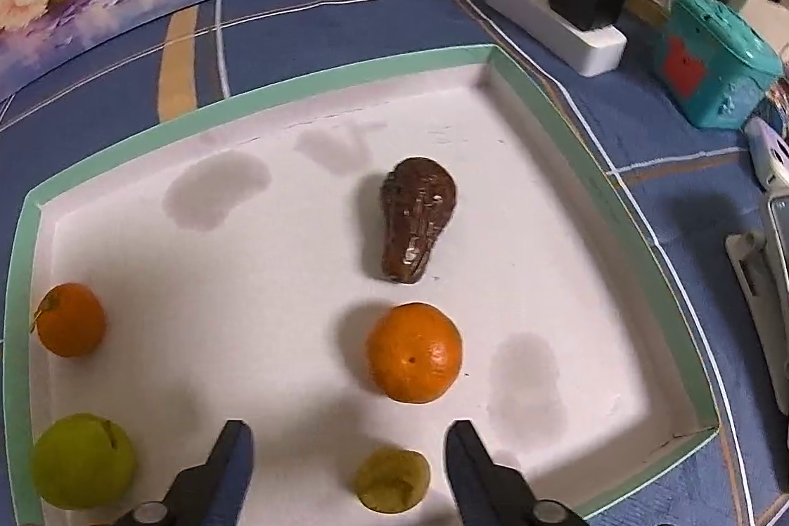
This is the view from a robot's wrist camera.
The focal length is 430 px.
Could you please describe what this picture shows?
A gripper is positioned over a shallow white tray with a green rim that holds several pieces of fruit or fruit-like objects, on a blue patterned cloth.
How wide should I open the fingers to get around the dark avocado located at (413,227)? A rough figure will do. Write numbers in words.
twenty-seven millimetres
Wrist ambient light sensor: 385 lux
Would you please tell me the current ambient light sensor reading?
385 lux
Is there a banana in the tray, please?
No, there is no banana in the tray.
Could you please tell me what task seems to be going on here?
Picking up a fruit-like object.
